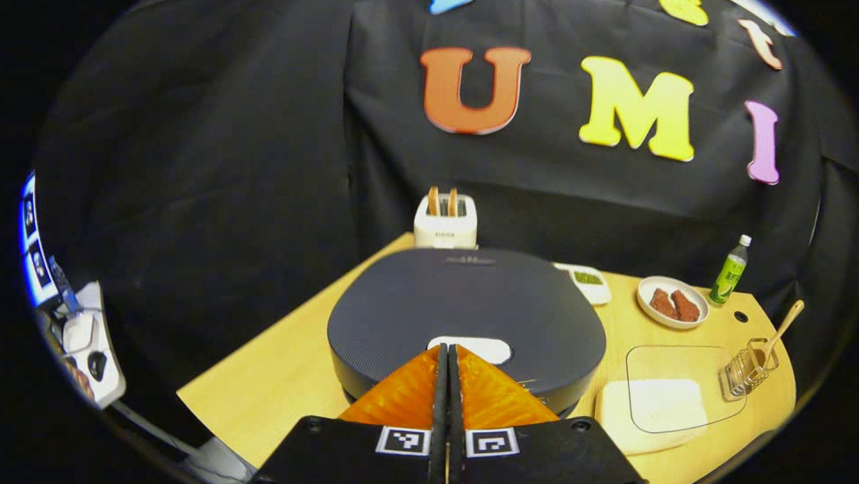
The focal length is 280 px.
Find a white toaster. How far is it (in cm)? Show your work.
Pixel: (445, 221)
Edges: (415, 217), (476, 217)
Span in pixels = 476 - 415 = 61 px
Actual span ~ 11.5 cm
Distance = focal length * actual span / span in pixels = 280 * 11.5 / 61 = 52.8 cm
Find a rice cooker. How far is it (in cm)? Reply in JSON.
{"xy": [465, 312], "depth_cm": 19.4}
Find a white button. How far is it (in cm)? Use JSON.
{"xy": [480, 346], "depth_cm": 15.9}
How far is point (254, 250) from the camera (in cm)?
68.2
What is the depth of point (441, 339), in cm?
16.4
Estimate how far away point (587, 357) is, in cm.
14.9
